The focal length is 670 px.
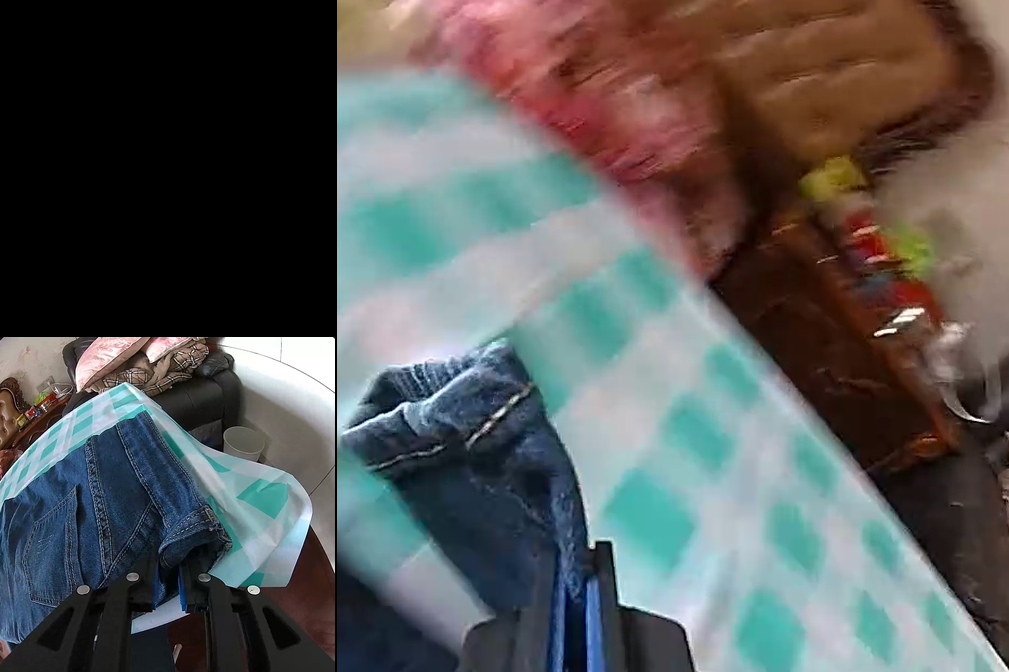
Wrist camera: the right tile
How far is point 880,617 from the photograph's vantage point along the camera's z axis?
1.729 ft

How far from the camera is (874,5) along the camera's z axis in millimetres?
1278

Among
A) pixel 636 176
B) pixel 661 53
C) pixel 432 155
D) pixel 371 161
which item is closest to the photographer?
pixel 371 161

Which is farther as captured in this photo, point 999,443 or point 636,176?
point 999,443

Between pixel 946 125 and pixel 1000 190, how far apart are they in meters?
0.223

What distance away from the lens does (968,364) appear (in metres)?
1.415

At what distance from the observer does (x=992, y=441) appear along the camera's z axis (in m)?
1.339

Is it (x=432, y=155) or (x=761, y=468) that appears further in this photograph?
(x=761, y=468)

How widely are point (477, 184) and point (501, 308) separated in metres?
0.122

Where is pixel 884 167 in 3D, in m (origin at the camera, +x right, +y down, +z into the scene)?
(0.487, -0.386, 1.439)

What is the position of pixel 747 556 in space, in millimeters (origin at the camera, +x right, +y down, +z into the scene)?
(53, 149, 438)

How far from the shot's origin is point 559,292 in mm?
466

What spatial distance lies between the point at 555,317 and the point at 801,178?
1127 mm

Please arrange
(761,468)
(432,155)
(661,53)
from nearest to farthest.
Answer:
(432,155) → (761,468) → (661,53)

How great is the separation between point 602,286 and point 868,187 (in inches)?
44.27

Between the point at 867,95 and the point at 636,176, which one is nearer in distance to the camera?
the point at 636,176

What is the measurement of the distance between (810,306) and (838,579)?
0.733m

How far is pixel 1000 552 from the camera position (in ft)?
3.290

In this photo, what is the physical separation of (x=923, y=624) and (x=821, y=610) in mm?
193

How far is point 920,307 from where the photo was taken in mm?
1339

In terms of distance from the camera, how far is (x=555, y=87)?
77.2cm

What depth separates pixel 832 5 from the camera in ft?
4.268

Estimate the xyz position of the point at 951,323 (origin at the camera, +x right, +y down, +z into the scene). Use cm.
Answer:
(66.3, -4.2, 149.6)
